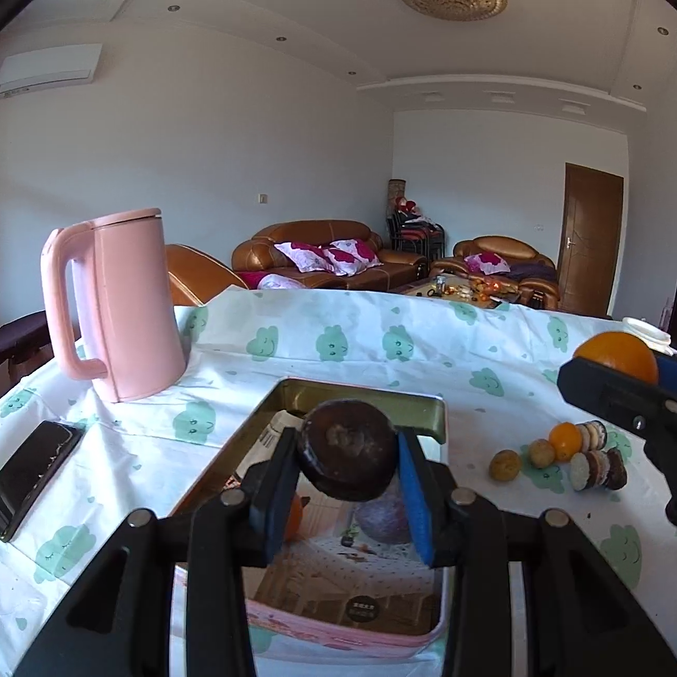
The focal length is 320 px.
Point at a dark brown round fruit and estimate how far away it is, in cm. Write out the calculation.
Location: (347, 438)
Edges: (345, 500), (351, 399)
Size in the image = √((351 − 345)² + (500 − 399)²) = 101 px
Physical size ≈ 3.6 cm
Distance from the camera = focal length × physical size / size in the image = 320 × 3.6 / 101 = 11.4 cm
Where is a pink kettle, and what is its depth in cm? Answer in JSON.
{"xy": [118, 254], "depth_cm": 25.8}
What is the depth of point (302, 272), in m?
2.359
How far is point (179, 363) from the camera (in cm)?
37.0
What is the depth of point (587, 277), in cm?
334.3
